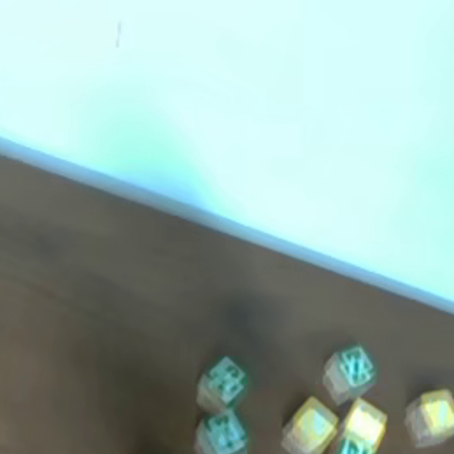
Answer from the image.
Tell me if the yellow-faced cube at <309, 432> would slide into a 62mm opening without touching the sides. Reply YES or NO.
YES.
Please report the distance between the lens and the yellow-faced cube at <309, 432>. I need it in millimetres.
About 459mm from the camera.
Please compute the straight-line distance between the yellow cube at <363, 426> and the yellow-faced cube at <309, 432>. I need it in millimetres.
They're about 49mm apart.
